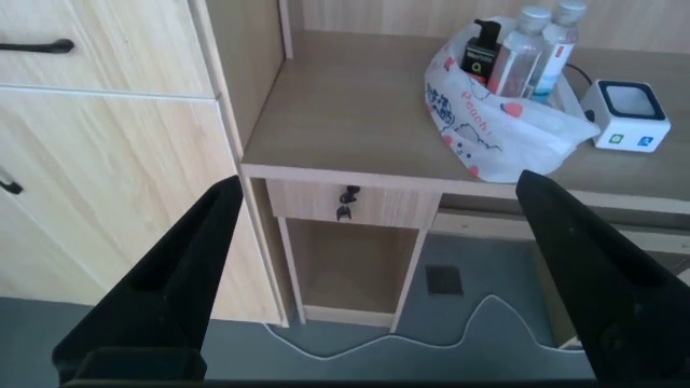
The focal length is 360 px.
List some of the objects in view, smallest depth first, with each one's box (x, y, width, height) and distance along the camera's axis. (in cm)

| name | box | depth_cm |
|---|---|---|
| wooden cabinet | [0, 0, 215, 97] | 39.5 |
| white plastic bag | [425, 25, 174, 158] | 47.9 |
| clear plastic bottle | [488, 6, 63, 91] | 48.3 |
| clear plastic bottle | [524, 0, 62, 103] | 48.7 |
| white square device | [580, 80, 91, 72] | 52.8 |
| wooden cabinet | [0, 89, 280, 233] | 56.2 |
| wooden cabinet | [0, 193, 106, 111] | 81.3 |

